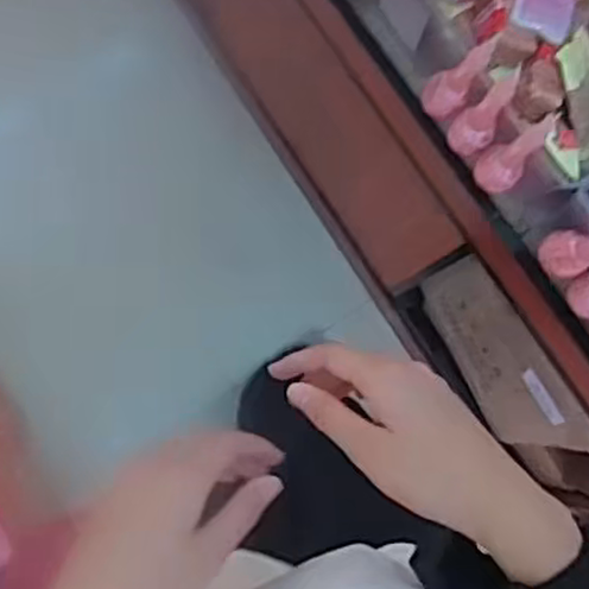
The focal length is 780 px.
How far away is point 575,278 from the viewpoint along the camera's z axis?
0.75 metres

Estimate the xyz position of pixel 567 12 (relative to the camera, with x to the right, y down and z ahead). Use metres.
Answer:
(0.253, -0.265, 0.716)

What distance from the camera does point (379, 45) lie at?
854 mm

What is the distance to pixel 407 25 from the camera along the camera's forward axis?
32.26 inches

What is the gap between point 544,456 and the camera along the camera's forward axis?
53.06 inches

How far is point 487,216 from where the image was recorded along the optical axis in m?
0.84

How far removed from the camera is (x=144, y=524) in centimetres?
40.8

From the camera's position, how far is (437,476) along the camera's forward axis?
0.41m

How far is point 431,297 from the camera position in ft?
4.13

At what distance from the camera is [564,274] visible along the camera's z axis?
75.1cm
